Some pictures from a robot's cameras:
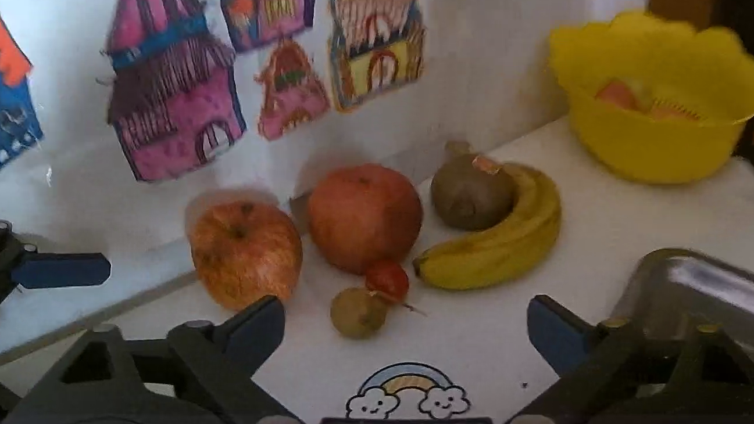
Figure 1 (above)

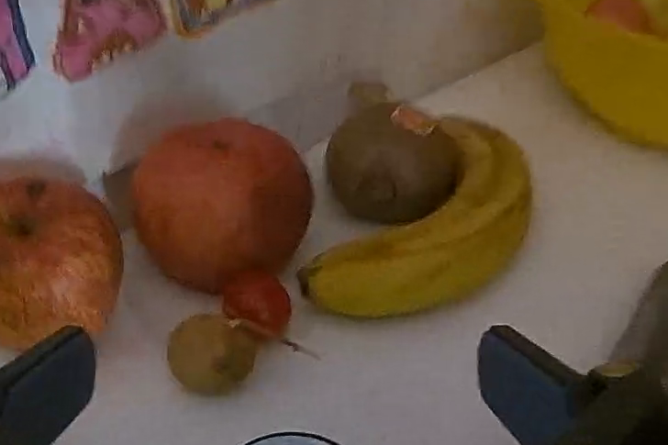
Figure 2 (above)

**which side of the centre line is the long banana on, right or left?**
right

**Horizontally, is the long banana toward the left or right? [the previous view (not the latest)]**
right

